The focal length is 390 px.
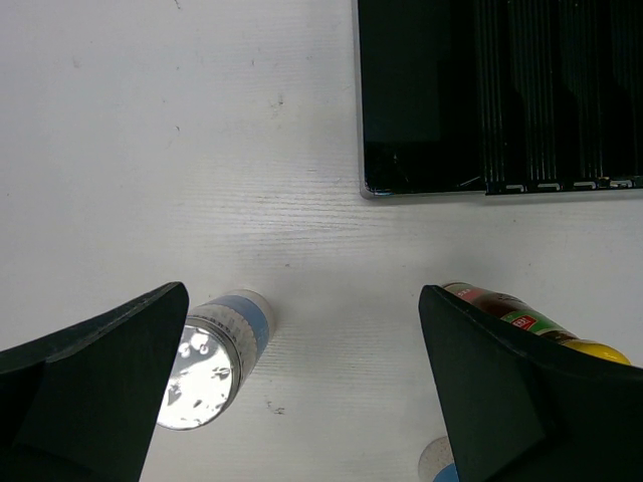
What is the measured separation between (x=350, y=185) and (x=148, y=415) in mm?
265

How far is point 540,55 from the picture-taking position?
0.327 metres

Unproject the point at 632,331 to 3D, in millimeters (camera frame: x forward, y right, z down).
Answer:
(339, 275, 74)

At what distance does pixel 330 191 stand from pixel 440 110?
111mm

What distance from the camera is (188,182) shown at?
1.152ft

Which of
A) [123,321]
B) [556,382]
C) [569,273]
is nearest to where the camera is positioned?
[556,382]

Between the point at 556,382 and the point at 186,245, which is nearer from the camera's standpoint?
the point at 556,382

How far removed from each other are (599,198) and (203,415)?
14.18 inches

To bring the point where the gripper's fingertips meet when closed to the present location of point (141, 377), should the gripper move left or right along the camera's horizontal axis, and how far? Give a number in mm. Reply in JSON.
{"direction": "left", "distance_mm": 45}

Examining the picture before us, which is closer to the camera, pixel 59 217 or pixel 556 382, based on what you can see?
pixel 556 382

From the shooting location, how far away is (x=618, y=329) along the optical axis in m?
0.339

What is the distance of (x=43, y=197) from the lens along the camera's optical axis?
1.165 feet

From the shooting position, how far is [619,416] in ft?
0.171

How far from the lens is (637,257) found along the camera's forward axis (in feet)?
1.112

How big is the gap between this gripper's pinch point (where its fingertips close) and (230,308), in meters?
0.124

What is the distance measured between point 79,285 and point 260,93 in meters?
0.239

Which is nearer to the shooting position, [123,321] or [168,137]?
[123,321]

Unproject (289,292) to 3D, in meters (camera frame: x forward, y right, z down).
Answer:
(0.349, -0.024, 0.040)

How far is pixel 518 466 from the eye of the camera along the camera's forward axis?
78 mm

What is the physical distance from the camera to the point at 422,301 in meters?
0.147

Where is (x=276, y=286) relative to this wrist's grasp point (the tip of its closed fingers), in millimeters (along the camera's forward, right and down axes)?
(200, -31, 18)

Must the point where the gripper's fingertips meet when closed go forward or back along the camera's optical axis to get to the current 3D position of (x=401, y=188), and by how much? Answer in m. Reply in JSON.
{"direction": "forward", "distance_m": 0.147}

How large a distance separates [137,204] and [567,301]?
0.392 meters

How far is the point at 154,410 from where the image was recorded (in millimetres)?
123

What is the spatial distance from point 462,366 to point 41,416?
9.6 cm

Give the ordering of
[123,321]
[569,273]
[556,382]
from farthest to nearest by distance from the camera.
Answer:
[569,273], [123,321], [556,382]

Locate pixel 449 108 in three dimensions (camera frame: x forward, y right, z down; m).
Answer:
(0.315, 0.106, -0.111)
